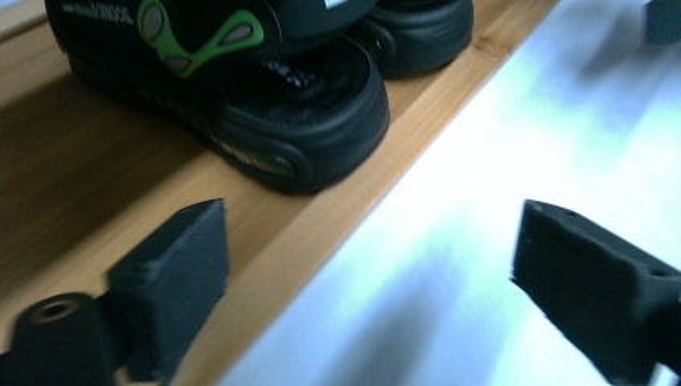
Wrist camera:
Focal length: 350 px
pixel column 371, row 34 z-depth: 16.4cm
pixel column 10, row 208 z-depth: 14.0cm
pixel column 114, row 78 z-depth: 14.9cm
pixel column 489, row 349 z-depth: 12.8cm
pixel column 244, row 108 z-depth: 13.0cm
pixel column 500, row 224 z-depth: 15.3cm
